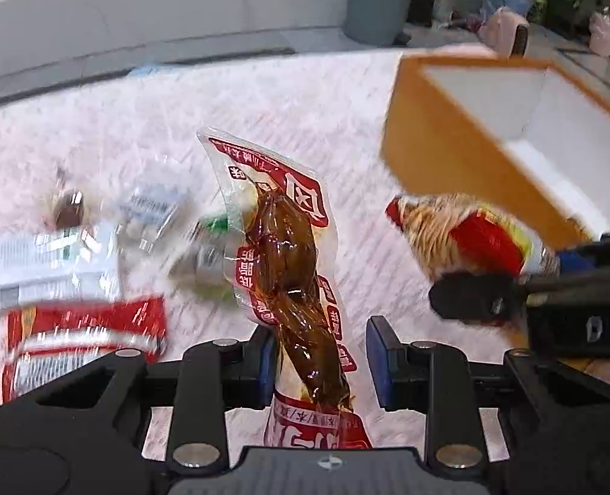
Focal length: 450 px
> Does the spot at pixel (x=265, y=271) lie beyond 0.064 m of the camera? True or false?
True
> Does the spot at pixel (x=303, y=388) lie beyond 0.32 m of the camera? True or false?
False
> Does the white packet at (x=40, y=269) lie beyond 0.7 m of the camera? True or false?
False
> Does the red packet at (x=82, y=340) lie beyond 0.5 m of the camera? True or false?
False
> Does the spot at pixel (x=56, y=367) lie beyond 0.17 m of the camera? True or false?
True
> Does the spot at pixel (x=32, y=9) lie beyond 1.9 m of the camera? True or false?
False
